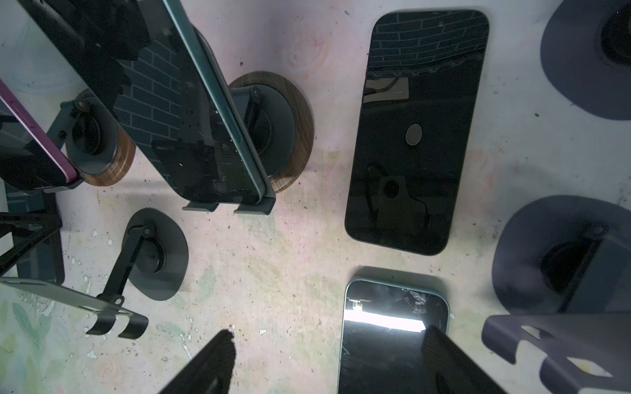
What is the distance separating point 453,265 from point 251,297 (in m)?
0.165

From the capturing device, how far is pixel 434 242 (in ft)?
0.505

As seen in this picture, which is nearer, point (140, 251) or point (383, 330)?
point (383, 330)

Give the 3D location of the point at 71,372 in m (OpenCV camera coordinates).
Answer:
(-0.292, 0.196, 0.280)

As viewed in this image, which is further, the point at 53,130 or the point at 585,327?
the point at 53,130

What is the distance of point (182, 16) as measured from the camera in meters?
0.092

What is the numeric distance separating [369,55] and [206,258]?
0.210 metres

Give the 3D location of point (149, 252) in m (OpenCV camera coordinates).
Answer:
(-0.161, 0.052, 0.231)

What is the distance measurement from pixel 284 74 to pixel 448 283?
0.636 ft

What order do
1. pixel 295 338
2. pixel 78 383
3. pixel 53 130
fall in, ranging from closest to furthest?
pixel 295 338 < pixel 53 130 < pixel 78 383

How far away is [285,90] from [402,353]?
0.202m

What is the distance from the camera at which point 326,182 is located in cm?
18.3

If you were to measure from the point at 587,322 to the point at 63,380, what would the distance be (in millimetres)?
488

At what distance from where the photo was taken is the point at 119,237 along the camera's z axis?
252mm

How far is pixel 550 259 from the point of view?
13.8 cm

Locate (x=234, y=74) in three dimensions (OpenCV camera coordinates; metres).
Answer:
(-0.069, -0.098, 0.207)

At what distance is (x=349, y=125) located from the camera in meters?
0.177

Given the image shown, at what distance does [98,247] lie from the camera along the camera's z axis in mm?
261

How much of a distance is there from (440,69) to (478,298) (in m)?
0.147

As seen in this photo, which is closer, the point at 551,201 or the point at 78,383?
the point at 551,201

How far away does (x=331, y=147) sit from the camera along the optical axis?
0.595 ft

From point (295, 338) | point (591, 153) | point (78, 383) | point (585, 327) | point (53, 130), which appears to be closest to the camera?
point (585, 327)

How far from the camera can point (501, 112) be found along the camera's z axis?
0.148 metres
